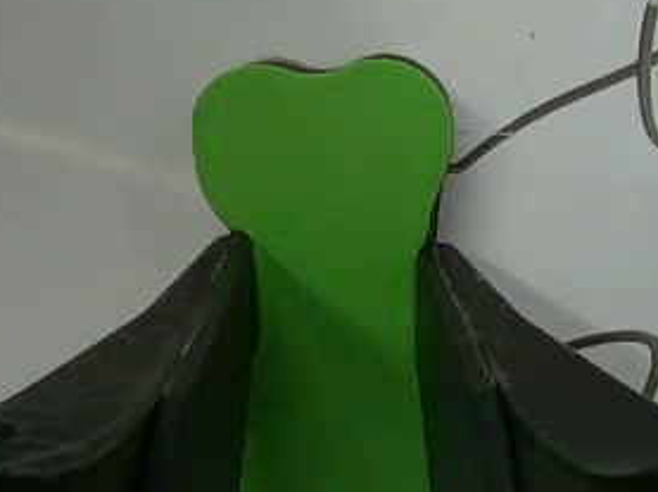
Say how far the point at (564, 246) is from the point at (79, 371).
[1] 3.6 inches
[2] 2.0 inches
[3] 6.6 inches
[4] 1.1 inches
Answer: 1
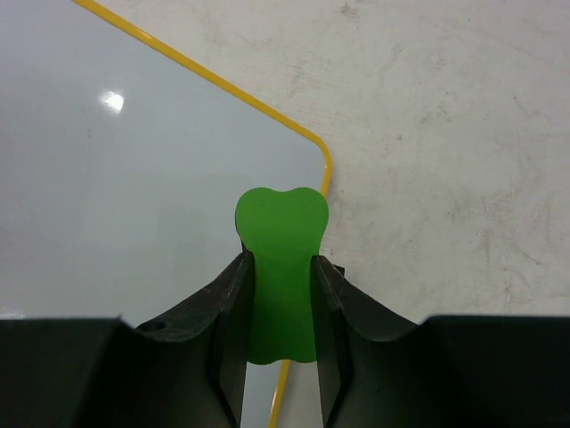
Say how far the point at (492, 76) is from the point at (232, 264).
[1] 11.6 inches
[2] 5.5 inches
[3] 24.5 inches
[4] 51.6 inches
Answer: 1
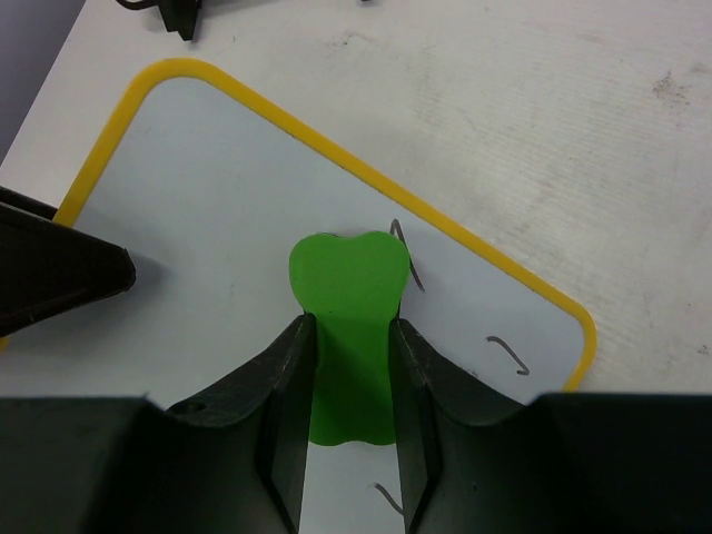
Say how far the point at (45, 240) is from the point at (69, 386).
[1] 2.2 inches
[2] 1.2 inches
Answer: 1
